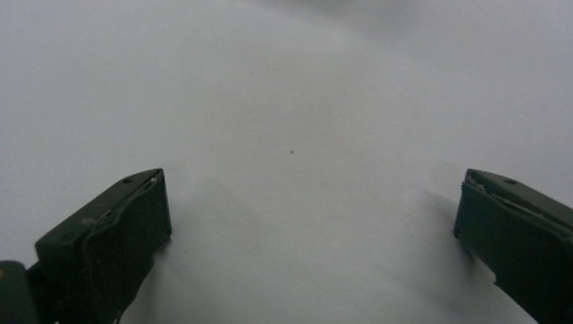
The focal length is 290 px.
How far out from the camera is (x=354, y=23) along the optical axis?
0.14 m

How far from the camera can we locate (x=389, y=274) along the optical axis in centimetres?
9.2

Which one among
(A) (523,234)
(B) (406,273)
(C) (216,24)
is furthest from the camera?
(C) (216,24)

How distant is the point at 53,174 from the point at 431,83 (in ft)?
0.50

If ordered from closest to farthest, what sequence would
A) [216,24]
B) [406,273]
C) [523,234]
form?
[523,234] < [406,273] < [216,24]

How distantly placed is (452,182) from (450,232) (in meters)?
0.02

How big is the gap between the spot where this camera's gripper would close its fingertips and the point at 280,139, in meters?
0.02

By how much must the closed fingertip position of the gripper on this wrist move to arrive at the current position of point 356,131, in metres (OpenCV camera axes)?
(0.019, -0.020, 0.002)

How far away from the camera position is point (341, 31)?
0.14 m

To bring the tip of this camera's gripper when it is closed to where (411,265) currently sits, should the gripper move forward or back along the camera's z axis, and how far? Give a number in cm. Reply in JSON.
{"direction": "back", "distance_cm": 2.0}

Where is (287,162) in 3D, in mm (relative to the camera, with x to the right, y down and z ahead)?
(1, 0, 108)

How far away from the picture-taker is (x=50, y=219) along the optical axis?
0.10 m

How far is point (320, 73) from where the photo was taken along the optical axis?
0.417 ft

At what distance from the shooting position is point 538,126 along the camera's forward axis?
0.12 metres

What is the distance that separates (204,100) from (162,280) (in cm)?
6.9

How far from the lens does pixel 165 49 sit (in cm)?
13.3

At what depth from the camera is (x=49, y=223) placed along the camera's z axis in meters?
0.10

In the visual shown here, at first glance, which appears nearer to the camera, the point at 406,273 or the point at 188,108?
the point at 406,273

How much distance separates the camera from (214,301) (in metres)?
0.09

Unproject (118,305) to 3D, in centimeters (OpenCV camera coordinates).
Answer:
(-3.7, 3.2, 6.4)

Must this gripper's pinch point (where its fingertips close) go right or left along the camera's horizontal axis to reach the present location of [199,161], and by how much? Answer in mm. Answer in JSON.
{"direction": "left", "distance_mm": 41}

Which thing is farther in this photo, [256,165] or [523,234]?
[256,165]

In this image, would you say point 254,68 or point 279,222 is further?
point 254,68

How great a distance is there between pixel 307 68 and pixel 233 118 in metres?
0.04

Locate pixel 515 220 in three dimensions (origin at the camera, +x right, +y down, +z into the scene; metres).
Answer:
(0.053, 0.013, 0.067)

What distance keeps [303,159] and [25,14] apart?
6.18 inches

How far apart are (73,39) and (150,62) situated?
0.136 feet
